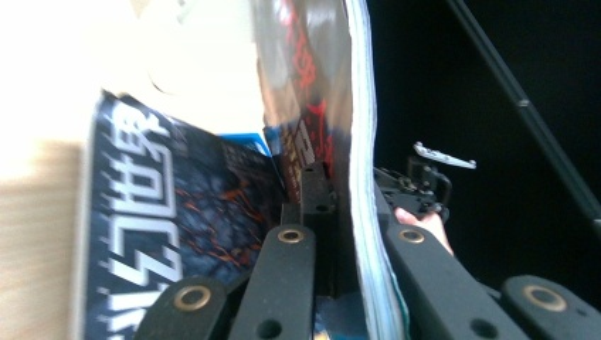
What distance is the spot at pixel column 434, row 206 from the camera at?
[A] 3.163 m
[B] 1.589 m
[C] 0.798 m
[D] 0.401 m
[D] 0.401 m
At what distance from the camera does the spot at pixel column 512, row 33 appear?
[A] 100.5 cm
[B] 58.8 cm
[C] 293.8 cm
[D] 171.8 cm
[A] 100.5 cm
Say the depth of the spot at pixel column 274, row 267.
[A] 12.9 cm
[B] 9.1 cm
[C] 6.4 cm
[C] 6.4 cm
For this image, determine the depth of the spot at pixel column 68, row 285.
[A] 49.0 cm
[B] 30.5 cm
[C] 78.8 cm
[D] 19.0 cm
[D] 19.0 cm
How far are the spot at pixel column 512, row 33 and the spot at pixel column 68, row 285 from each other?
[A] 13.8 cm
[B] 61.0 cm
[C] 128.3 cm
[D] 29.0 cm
[C] 128.3 cm
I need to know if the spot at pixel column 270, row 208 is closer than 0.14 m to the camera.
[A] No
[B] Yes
[A] No
